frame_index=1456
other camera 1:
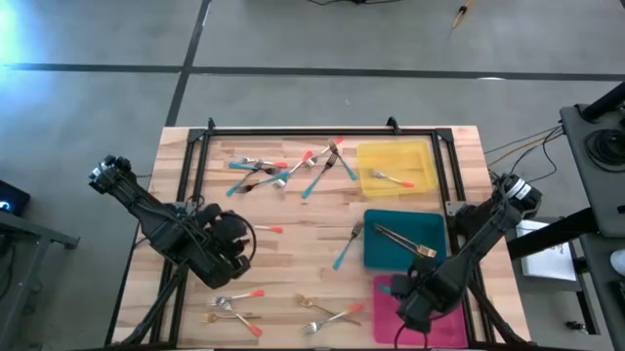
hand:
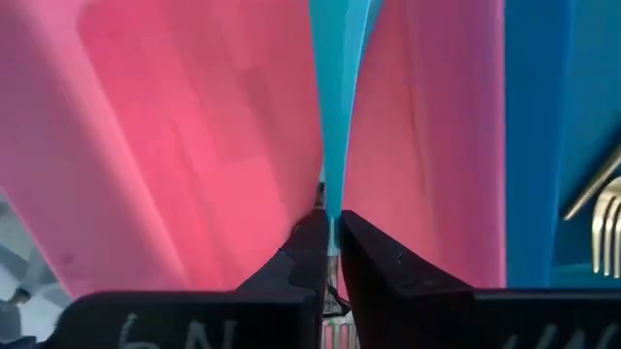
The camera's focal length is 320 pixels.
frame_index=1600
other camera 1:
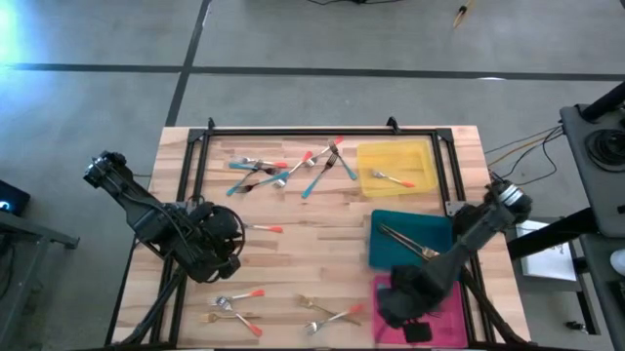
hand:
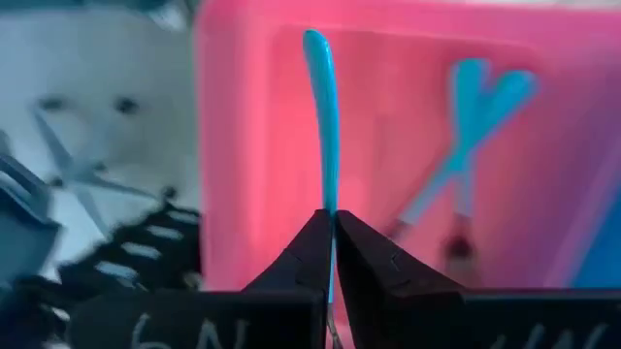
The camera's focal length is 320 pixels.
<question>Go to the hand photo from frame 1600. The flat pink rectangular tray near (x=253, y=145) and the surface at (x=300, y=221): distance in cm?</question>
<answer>6.8 cm</answer>
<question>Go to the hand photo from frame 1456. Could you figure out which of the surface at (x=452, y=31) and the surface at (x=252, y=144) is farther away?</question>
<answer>the surface at (x=252, y=144)</answer>
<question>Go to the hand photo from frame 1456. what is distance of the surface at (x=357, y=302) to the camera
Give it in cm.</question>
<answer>8.5 cm</answer>
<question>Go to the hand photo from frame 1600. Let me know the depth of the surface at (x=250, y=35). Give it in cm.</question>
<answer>19.9 cm</answer>
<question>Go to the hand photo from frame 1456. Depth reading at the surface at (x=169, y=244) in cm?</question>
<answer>20.7 cm</answer>
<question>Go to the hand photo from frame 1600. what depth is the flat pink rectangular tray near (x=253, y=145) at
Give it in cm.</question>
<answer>22.8 cm</answer>
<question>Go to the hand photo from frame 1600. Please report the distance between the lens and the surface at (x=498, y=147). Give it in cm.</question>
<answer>19.1 cm</answer>
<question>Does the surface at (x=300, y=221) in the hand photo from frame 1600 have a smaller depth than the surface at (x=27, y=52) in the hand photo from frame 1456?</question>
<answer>no</answer>
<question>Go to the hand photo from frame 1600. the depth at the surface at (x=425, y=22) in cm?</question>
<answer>17.7 cm</answer>
